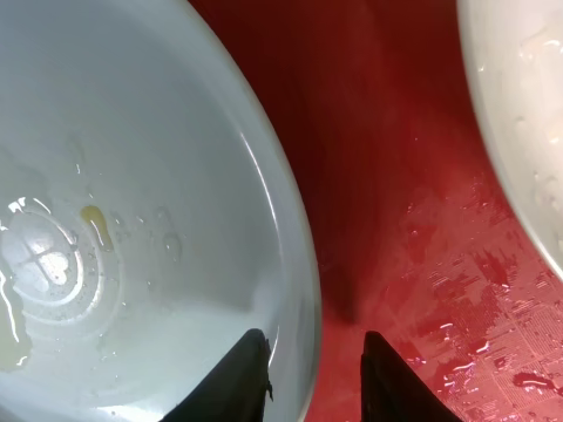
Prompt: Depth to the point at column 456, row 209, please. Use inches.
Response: Around 3.6 in

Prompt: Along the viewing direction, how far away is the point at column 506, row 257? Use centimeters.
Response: Around 9.1 cm

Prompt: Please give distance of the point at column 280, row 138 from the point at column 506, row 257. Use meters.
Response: Around 0.064 m

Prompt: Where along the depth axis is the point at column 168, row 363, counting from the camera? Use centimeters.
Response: Around 12.5 cm

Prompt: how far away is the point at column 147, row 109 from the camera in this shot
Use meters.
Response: Around 0.102 m

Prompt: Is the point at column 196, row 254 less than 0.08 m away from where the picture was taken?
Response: No

